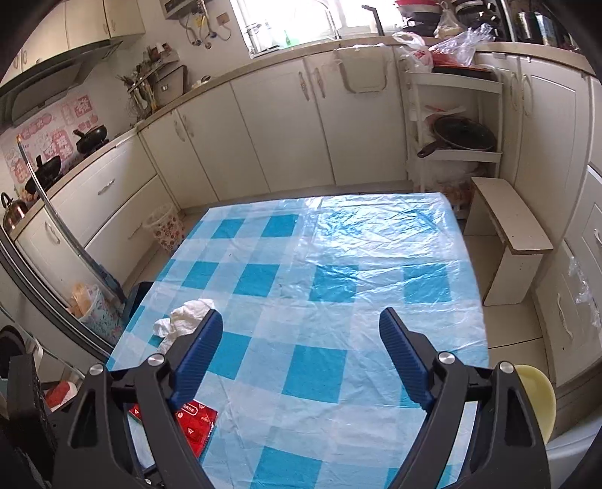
Is the spot at <149, 81> less than 0.83 m from the camera? Write 1 for yes and 0 for no.
Answer:
0
Find the depth of the spot at <349, 192>.
Answer:
The camera is 1.145 m from the spot at <349, 192>.
What is the distance between the camera and the spot at <427, 176>?
Answer:
0.778 m or so.
For the spot at <320, 116> and the spot at <337, 410>, how much farther from the camera is the first?
Answer:
It's 0.727 m farther away.
What is the distance between the camera and the spot at <222, 202>?
Answer:
1.390 m, roughly.
From the camera, how far is the spot at <140, 109>?
Answer:
It's roughly 1.272 m from the lens.
